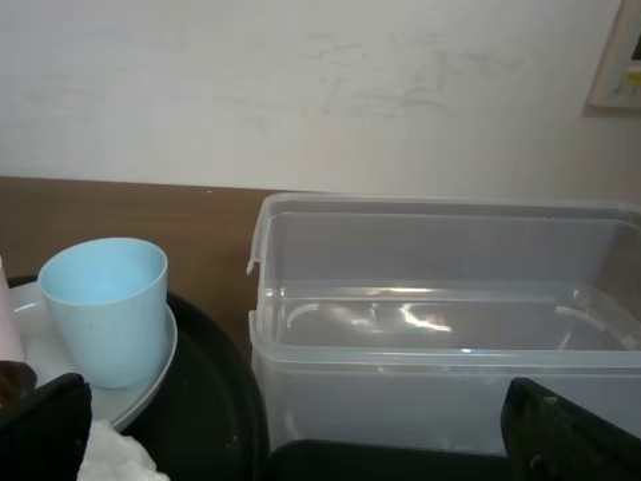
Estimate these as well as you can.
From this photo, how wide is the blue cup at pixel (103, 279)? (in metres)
around 0.067 m
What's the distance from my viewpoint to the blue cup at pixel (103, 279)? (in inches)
around 11.8 in
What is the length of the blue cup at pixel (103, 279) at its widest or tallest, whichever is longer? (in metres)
around 0.100 m
